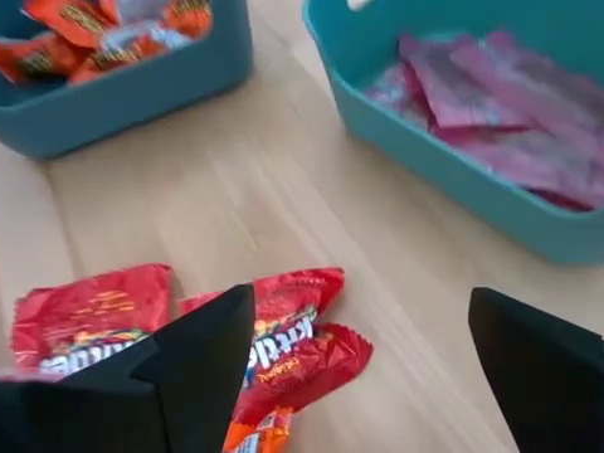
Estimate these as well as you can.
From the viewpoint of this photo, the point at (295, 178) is 25 centimeters away.
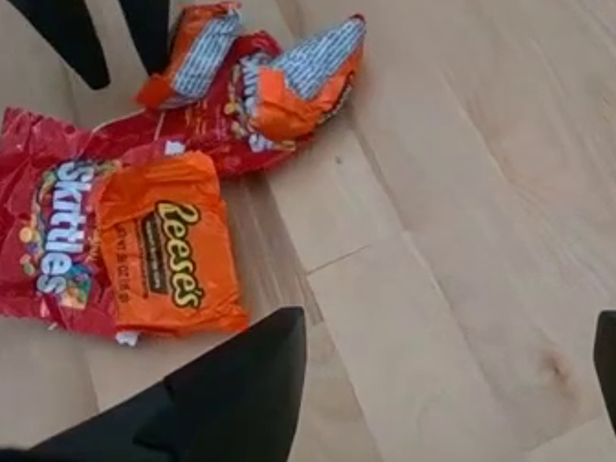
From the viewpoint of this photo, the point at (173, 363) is 24 centimeters away.
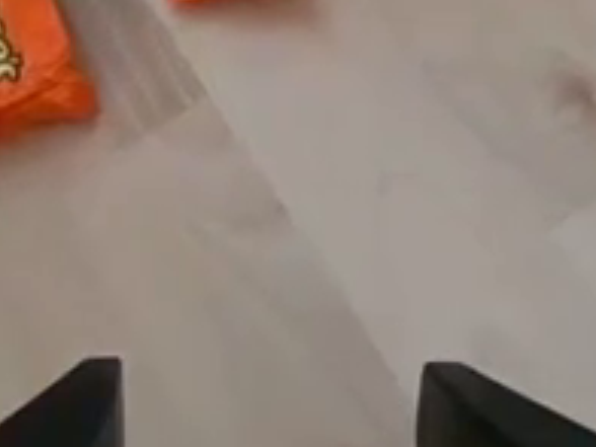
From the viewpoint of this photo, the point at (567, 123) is 24 centimeters away.
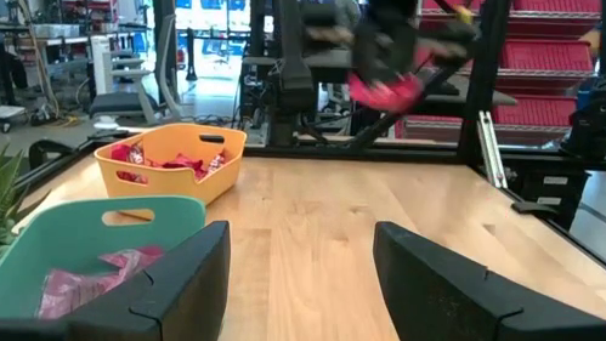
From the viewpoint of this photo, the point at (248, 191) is 60 centimeters away.
